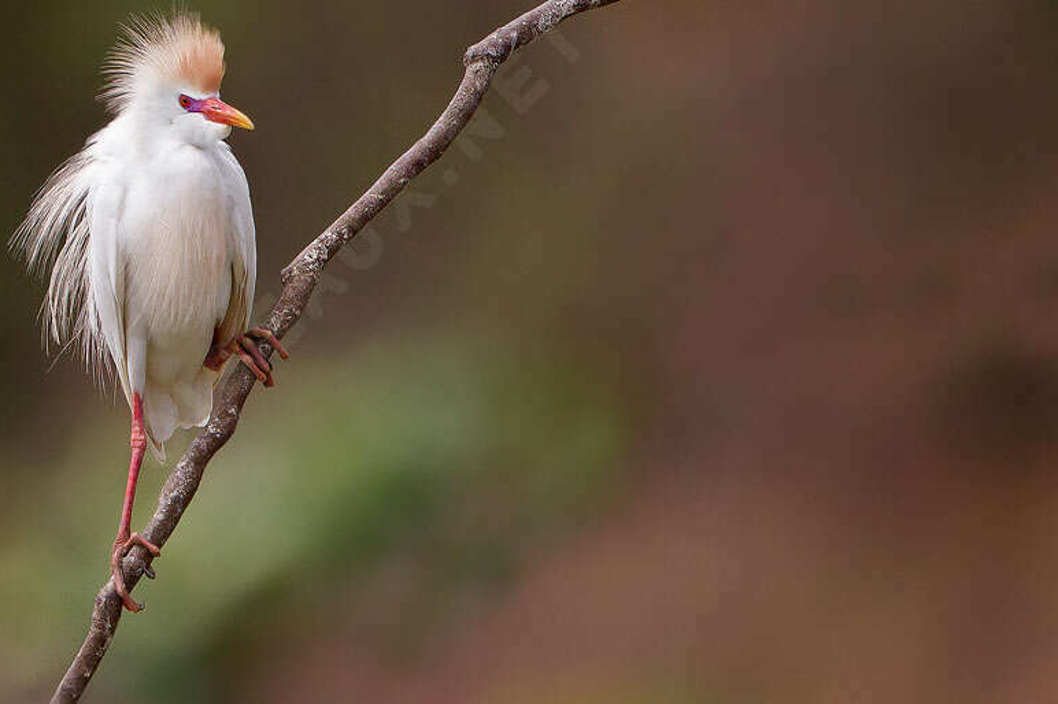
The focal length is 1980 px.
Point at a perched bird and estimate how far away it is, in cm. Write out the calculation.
Location: (152, 241)
Endpoints: (139, 607), (161, 18)
Size in the image = sqrt((161 - 139)**2 + (607 - 18)**2) = 589 px
Real size ~ 40.0 cm
Distance from the camera = focal length * real size / size in the image = 1980 * 40.0 / 589 = 134.5 cm
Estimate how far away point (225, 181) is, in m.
1.321
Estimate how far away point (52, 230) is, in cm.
141.0
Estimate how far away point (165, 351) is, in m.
1.372
